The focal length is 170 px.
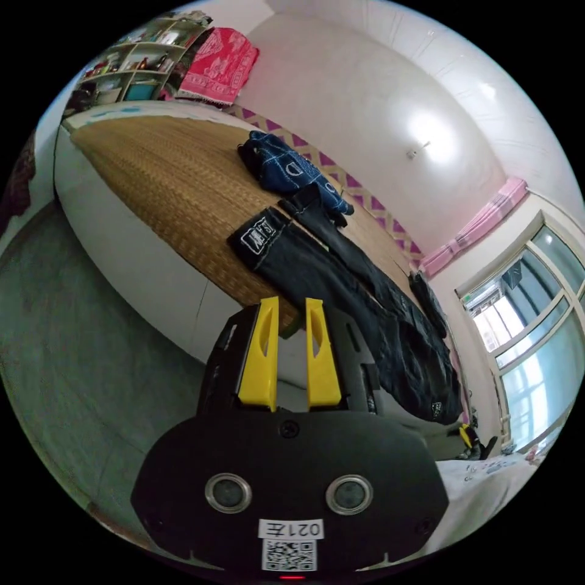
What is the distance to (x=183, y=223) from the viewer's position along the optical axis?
0.643ft

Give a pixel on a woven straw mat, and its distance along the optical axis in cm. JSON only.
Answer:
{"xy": [170, 176], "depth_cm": 20.8}

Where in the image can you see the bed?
[152, 269]

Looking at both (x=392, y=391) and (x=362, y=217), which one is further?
(x=362, y=217)

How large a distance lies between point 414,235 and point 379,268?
2175 mm

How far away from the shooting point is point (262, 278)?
0.720 feet

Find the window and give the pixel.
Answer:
(537, 342)

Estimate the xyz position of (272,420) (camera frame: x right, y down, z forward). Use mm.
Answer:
(-8, 41, 48)

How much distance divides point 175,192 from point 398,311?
2.092ft

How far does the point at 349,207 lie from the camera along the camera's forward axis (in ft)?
1.909

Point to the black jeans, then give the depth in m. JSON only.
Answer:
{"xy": [341, 286], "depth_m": 0.313}

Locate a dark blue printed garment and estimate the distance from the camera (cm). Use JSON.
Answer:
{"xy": [286, 170], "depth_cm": 40.1}

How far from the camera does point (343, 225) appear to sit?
1.996ft

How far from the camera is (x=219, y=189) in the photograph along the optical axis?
26.9cm

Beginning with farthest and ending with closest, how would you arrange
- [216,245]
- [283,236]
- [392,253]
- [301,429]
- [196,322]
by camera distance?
[392,253] → [196,322] → [283,236] → [216,245] → [301,429]

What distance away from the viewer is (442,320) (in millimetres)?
818

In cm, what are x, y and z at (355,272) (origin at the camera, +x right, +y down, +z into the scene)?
(15.6, -6.6, 43.1)

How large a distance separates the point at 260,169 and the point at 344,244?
1.070ft

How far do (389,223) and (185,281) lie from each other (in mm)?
2616

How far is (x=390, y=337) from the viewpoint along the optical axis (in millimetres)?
369

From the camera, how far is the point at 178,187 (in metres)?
0.204

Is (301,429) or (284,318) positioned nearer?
(301,429)
